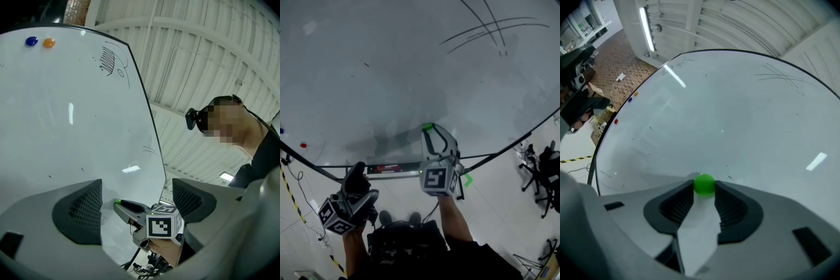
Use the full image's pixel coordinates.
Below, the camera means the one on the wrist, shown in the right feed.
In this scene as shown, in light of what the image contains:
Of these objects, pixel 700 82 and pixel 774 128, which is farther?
pixel 700 82

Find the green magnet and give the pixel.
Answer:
(705, 184)

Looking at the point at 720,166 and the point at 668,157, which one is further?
the point at 668,157

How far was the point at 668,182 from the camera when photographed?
126 mm

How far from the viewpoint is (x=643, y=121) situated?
20.8cm

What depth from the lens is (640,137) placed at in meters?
0.188

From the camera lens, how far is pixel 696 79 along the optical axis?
0.204 metres

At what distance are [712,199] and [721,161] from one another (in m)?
0.054

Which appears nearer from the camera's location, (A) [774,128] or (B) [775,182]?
(B) [775,182]

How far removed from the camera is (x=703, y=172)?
0.115m

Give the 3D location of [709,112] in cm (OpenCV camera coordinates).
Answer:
(1.9, -5.1, 14.8)

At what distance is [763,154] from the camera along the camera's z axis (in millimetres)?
98

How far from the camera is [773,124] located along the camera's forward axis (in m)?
0.106

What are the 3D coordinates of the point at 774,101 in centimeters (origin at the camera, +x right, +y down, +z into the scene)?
(14.4, -7.5, 11.6)

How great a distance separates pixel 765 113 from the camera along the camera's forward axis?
115 mm

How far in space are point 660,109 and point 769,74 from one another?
1.013 ft

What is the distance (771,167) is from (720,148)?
0.081m

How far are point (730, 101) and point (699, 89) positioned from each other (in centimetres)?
8.7
